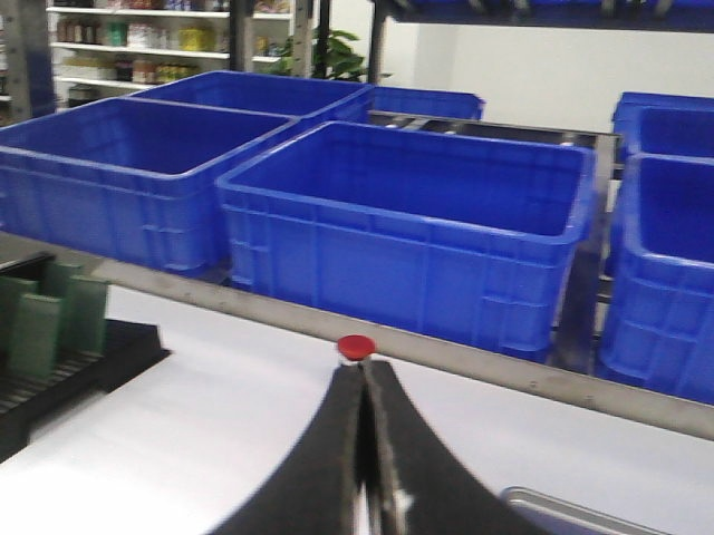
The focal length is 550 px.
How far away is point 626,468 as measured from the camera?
49.6cm

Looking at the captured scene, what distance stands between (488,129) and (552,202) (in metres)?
0.722

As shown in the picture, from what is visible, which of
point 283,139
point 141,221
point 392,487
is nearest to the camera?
point 392,487

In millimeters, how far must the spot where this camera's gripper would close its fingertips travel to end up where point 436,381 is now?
515

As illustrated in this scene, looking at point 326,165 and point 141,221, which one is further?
point 326,165

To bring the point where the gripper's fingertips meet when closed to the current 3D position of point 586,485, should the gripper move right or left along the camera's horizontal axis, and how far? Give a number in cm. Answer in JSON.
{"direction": "right", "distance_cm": 19.6}

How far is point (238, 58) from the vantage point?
148.0cm

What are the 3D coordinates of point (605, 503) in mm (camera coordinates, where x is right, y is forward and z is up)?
(207, 456, -205)

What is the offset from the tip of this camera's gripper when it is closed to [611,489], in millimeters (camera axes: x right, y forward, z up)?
(217, 355, -168)

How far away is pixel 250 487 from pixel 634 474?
33.5 centimetres

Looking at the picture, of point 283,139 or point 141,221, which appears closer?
point 141,221

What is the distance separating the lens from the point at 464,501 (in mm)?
67

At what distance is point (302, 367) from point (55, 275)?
0.303m

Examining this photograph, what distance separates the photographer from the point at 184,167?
108.4 cm

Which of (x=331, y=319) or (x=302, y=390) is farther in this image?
(x=331, y=319)

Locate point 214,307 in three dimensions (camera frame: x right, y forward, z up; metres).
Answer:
(-0.189, 0.748, -0.071)

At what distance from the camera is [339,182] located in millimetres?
941

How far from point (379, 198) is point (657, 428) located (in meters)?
0.527

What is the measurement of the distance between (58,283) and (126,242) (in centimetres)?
16.3

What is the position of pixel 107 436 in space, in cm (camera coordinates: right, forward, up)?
(-22.2, 50.1, -16.4)

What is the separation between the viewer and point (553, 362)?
0.593 meters

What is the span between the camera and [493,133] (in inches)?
58.23

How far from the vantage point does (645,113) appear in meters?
1.007

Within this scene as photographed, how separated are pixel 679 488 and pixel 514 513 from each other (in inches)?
20.35

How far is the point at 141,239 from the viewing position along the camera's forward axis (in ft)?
2.516

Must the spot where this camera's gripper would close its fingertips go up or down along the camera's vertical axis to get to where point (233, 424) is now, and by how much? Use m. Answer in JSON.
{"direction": "down", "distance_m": 0.130}

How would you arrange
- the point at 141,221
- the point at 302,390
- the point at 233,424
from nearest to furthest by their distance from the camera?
1. the point at 233,424
2. the point at 302,390
3. the point at 141,221
